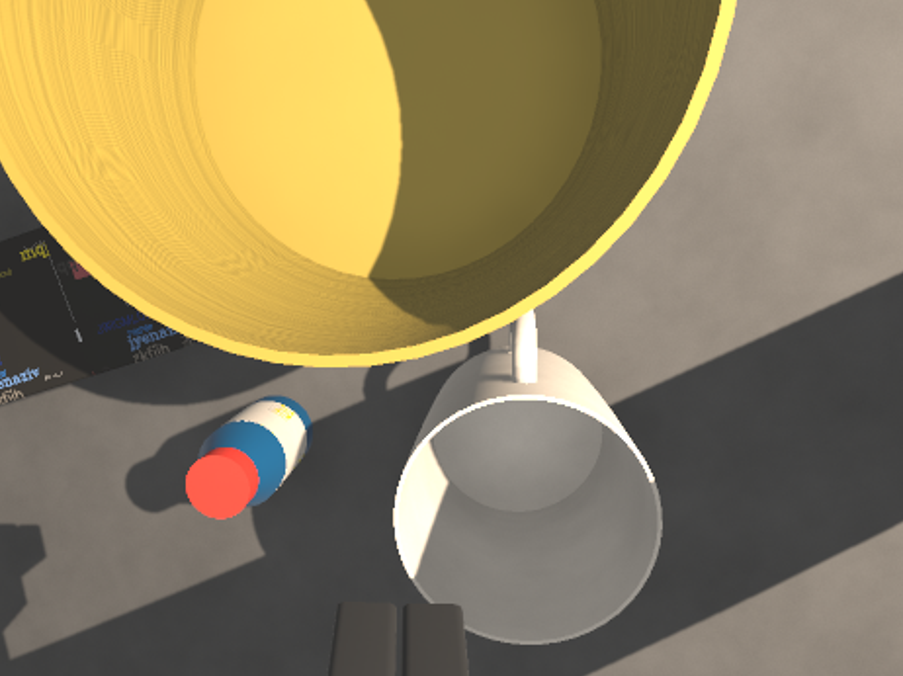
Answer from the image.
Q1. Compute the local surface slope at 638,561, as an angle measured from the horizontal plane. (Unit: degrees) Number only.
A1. 89

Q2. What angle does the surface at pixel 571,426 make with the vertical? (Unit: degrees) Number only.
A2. 90

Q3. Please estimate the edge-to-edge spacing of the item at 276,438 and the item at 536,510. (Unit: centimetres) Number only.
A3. 6.5

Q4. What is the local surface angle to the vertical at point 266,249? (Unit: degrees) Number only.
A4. 8

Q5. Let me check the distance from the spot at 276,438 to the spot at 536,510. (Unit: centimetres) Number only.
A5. 14.9

